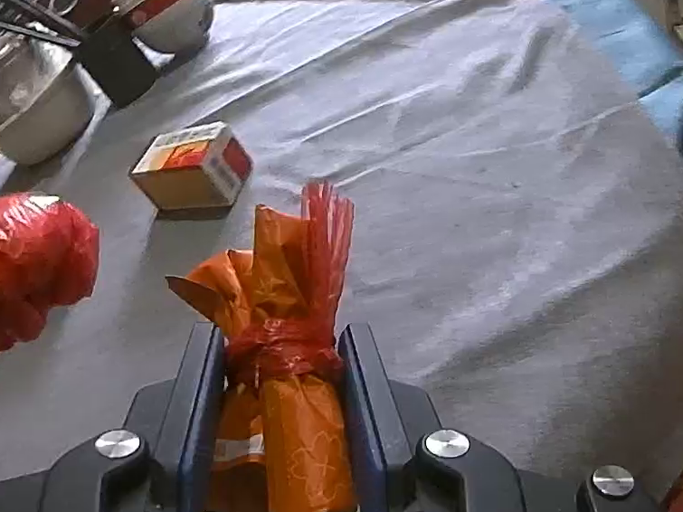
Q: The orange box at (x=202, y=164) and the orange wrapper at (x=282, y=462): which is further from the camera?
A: The orange box is farther.
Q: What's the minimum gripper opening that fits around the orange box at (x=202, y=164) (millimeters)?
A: About 64 millimeters across.
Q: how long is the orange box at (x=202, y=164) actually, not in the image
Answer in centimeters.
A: I'd guess 9.5 centimeters.
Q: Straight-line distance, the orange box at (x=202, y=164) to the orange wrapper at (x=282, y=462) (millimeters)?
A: About 326 millimeters apart.
